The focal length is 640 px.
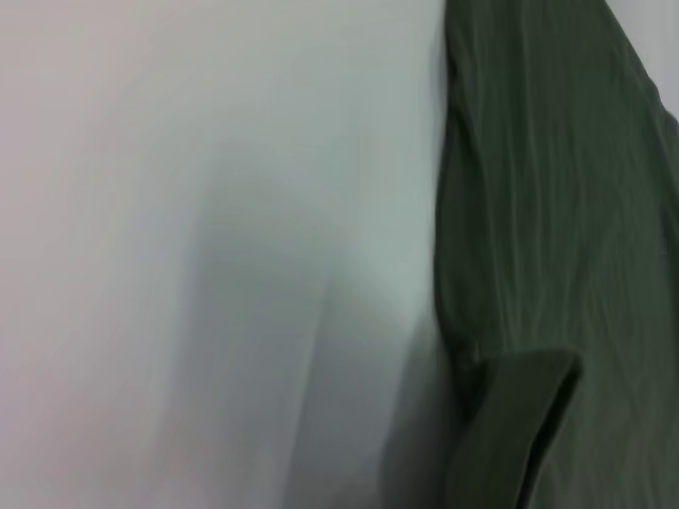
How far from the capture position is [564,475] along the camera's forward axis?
32.6 centimetres

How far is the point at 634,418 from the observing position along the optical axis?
1.384 feet

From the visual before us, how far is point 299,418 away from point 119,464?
0.064 metres

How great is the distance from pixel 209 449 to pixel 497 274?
0.605 feet

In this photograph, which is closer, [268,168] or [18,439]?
[18,439]

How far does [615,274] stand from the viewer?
1.495ft

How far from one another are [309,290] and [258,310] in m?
0.026

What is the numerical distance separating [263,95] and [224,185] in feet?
0.139

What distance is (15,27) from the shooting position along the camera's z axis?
0.165m

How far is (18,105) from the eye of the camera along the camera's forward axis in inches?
6.38

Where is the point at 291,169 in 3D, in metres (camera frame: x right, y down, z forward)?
(-0.015, -0.032, 0.231)

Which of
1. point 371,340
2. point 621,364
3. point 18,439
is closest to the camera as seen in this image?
point 18,439

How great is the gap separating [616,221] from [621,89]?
0.143 m

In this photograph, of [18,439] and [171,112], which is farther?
[171,112]

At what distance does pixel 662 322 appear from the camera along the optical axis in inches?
20.08

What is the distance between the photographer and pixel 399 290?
0.265m

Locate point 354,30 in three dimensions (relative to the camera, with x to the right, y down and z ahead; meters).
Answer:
(0.010, -0.098, 0.280)

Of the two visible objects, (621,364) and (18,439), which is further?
(621,364)

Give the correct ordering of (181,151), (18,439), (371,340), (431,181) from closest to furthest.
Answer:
(18,439) → (181,151) → (371,340) → (431,181)

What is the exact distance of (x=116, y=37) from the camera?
0.615 feet

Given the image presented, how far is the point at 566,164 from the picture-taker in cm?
42.7

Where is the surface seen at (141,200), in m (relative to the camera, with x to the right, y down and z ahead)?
(-0.053, -0.016, 0.182)

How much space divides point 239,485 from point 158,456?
29mm
